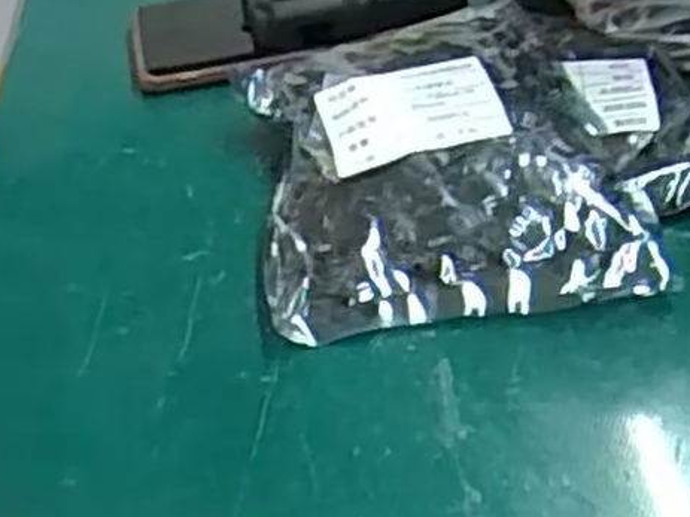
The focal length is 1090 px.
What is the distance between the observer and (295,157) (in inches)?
17.31

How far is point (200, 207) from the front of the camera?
1.497ft

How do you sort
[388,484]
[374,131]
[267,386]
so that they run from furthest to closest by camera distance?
[374,131]
[267,386]
[388,484]

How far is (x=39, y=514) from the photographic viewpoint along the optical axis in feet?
1.113

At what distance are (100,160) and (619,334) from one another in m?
0.250

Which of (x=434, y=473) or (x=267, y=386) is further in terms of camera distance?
(x=267, y=386)

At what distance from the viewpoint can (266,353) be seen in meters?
0.384

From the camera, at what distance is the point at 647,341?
370 millimetres

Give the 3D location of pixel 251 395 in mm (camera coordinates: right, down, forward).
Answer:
(-32, 46, 371)

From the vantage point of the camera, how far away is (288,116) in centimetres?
46.2

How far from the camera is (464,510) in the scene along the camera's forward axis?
1.075 feet

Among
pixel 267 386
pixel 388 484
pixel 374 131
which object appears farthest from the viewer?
pixel 374 131

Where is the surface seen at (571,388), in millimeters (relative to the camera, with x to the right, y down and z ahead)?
(76, 43, 360)

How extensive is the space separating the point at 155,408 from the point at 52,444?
34mm

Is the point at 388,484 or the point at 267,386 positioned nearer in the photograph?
the point at 388,484

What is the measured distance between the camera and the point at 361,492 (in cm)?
33.7

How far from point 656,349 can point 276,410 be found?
13.1cm

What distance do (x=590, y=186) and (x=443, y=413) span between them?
0.106m

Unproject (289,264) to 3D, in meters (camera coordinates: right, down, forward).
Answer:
(-0.021, 0.002, 0.412)

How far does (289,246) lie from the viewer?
1.366 feet

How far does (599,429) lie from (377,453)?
72 millimetres

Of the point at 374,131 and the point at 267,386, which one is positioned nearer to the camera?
the point at 267,386

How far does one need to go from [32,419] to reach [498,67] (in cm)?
23.0
